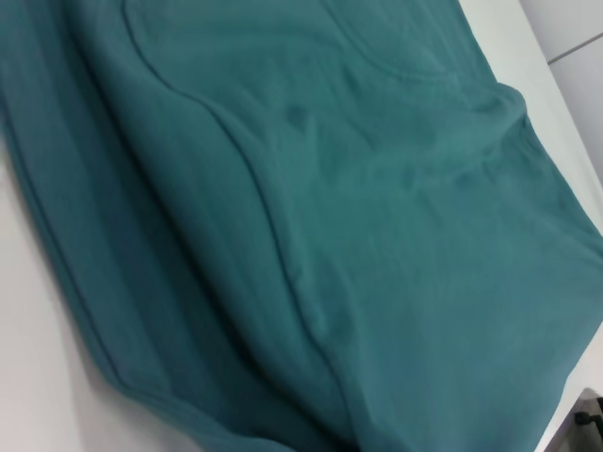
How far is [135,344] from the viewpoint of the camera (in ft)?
0.573

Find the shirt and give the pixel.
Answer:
(330,188)

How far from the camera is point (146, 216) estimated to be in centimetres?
19.6

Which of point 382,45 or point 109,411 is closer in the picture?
point 109,411

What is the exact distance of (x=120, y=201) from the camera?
0.624ft

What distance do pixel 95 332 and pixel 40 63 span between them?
0.294 ft

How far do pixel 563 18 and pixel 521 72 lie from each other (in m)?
0.239

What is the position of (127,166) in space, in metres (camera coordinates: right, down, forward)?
(-0.058, -0.022, 0.198)

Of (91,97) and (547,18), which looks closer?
(91,97)

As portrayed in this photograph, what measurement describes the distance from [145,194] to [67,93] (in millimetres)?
41

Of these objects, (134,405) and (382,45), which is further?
(382,45)

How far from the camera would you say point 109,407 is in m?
0.163

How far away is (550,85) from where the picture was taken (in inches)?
31.70

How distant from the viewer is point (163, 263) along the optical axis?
0.193 m

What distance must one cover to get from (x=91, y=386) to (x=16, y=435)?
2.3 centimetres

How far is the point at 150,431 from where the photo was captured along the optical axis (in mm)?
169

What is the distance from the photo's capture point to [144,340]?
0.583 ft

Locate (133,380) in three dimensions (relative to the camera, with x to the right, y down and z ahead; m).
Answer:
(-0.047, 0.044, 0.169)
